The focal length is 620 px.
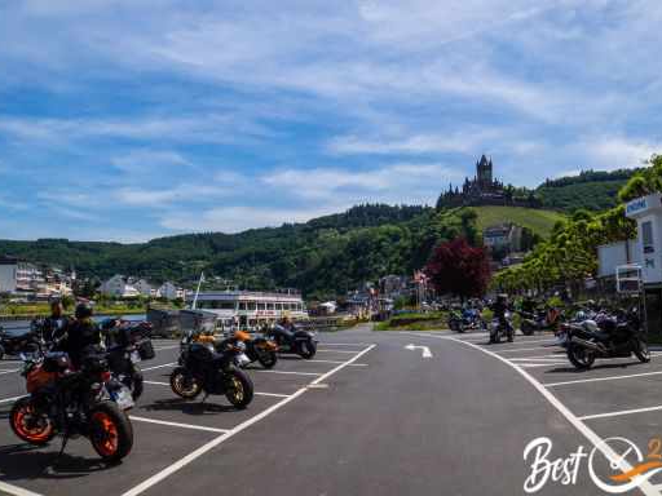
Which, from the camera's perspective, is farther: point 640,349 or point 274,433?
point 640,349

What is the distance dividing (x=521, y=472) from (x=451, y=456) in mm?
815

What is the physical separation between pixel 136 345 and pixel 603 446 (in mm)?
7639

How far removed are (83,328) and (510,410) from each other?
19.7 feet

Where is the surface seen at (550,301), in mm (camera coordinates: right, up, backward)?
(15954, -3910, -44401)

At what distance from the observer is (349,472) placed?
5.94m

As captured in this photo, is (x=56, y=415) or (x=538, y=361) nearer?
(x=56, y=415)

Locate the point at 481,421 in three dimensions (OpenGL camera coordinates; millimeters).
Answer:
(2007, -2316, -8161)

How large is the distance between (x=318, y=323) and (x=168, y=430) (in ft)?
197

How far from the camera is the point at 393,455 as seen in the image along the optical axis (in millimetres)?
6535

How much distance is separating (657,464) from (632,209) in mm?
17697

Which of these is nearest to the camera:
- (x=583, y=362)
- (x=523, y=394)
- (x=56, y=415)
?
(x=56, y=415)

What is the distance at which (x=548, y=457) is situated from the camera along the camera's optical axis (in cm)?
622

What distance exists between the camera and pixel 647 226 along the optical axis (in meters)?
20.6

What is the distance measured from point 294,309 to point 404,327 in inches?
1446

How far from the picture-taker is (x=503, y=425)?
7866 millimetres

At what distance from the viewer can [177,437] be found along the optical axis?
7870 millimetres

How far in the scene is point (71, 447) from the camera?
296 inches

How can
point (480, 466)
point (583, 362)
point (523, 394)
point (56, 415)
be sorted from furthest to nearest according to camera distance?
point (583, 362) → point (523, 394) → point (56, 415) → point (480, 466)

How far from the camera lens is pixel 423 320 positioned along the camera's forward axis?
43.2 m

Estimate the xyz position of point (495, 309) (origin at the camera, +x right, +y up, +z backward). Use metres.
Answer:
(5.91, -2.20, -21.96)

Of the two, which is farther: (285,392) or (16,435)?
(285,392)

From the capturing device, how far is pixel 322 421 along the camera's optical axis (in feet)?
28.1
